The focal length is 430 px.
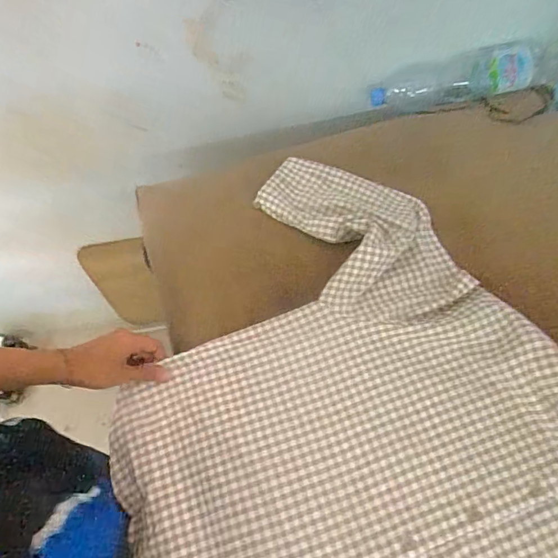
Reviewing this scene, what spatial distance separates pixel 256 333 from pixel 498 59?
27.72 inches

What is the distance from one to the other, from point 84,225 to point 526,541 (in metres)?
1.117

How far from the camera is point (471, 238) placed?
1.023 m

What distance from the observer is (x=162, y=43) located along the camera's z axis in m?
0.736

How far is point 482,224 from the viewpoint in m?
0.996

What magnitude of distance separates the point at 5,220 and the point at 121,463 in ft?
2.612

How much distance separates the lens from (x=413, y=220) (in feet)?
2.218

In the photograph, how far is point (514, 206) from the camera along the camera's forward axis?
953mm

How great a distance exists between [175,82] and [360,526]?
0.788 meters

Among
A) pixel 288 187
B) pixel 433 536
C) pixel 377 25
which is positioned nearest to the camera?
pixel 433 536

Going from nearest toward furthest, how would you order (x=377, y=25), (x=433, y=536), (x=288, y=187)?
(x=433, y=536)
(x=288, y=187)
(x=377, y=25)

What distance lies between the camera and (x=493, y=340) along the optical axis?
560 mm

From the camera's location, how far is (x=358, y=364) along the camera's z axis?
57.8 cm

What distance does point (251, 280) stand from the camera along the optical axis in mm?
1249

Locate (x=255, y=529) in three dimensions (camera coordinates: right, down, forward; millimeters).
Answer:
(-27, 286, 487)

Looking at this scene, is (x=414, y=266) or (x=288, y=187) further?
(x=288, y=187)

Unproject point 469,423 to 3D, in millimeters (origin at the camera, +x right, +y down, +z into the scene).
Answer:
(240, 182, 534)

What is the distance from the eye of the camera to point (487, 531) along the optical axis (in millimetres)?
472

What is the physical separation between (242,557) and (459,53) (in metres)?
0.951

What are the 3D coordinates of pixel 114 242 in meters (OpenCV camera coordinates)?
(-0.455, -0.102, 1.178)

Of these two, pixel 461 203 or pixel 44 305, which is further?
pixel 44 305

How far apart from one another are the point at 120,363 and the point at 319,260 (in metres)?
0.681

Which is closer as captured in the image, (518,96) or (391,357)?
(391,357)
